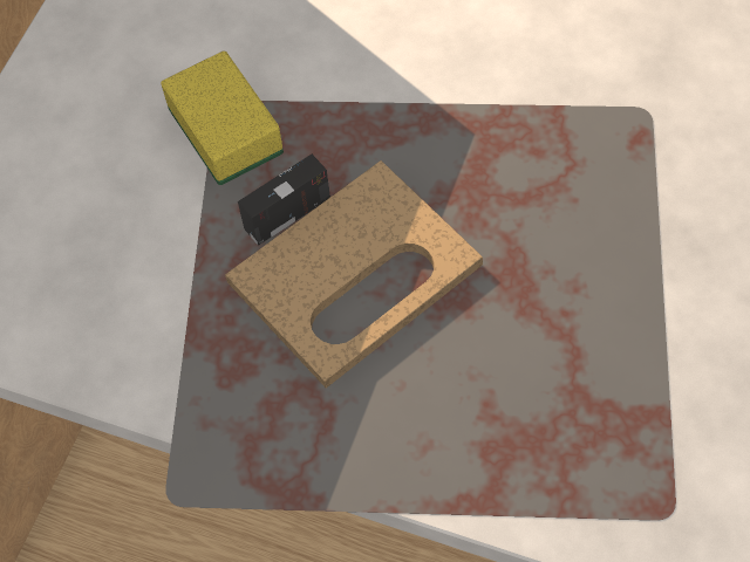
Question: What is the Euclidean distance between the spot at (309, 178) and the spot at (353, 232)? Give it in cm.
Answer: 5.6 cm

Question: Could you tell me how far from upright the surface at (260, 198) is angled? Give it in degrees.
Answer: 90°

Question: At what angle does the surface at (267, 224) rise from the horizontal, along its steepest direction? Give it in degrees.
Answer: 90°

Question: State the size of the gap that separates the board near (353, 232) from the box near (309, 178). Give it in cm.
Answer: 0.6 cm

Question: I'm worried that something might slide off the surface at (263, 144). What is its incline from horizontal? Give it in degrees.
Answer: 90°

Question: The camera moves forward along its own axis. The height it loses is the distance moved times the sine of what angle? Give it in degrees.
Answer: 61°

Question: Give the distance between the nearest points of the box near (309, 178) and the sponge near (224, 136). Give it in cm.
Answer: 4.1 cm

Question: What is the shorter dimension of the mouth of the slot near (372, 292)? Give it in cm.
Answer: 4.1 cm

